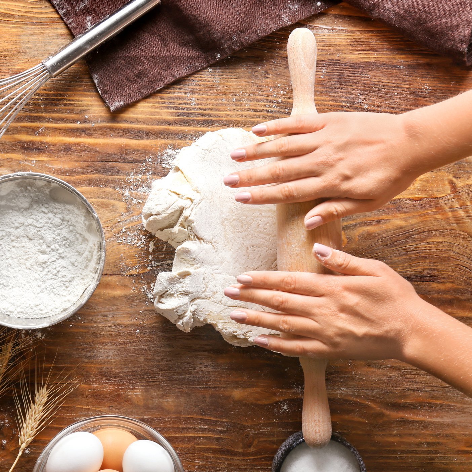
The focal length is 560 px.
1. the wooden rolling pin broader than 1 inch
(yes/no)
yes
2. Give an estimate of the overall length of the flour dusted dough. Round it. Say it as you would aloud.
eight inches
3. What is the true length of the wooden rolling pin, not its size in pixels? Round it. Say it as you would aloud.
fifteen inches
